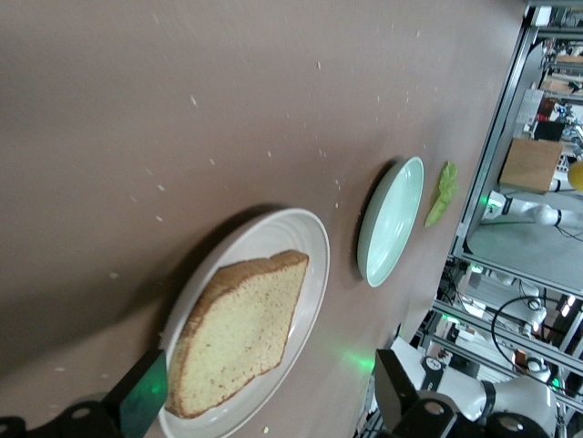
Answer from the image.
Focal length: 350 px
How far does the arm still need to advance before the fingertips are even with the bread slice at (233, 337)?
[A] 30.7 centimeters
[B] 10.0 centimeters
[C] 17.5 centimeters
B
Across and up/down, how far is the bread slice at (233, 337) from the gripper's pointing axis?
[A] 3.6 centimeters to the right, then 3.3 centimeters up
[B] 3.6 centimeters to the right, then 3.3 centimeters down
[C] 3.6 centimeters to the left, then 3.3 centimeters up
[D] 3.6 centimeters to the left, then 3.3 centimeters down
D
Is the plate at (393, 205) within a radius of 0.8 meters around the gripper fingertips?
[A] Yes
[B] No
A
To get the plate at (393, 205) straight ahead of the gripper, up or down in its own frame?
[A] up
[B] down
A
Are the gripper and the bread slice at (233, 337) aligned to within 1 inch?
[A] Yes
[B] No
B
